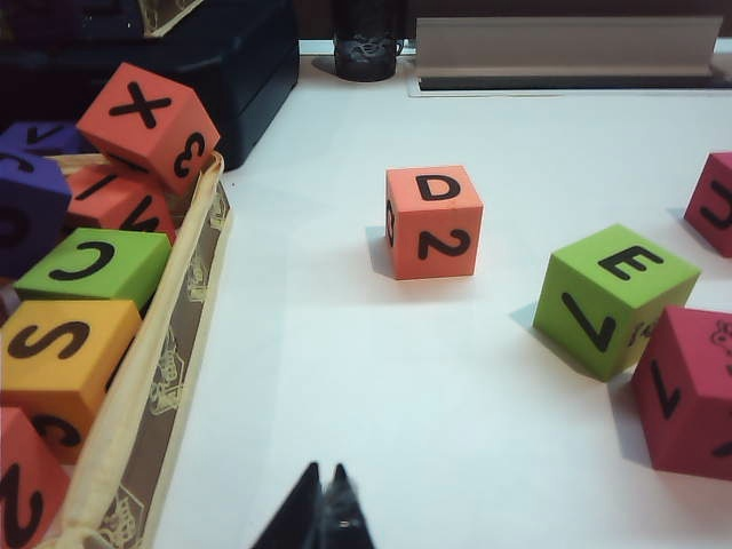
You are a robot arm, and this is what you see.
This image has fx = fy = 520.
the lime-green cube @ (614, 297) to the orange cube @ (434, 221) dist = 4.2 in
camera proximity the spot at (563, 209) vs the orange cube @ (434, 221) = The orange cube @ (434, 221)
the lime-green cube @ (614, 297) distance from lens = 9.3 in
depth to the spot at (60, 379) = 7.7 in
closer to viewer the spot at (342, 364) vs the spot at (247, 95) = The spot at (342, 364)
